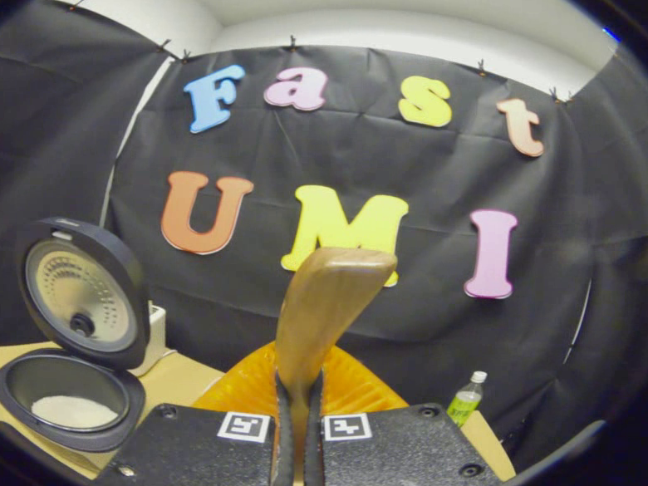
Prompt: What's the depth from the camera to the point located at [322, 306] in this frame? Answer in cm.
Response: 8.5 cm

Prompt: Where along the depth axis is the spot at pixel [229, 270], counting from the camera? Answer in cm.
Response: 74.5 cm

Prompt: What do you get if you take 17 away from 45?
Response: Taking 17 away from 45 leaves 28.

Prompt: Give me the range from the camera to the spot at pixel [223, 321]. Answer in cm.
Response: 72.0 cm

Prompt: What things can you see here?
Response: I can see colourful letters, a black backdrop, an open rice cooker, a wooden object in a gripper, something orange behind it and a bottle.

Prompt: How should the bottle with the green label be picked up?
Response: Gently, upright, around its body.

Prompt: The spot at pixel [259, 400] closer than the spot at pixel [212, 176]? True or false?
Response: True

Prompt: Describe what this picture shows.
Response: A gripper holds a wooden object in front of a black cloth backdrop with colourful letters, with an open rice cooker on the left and a bottle on the right.

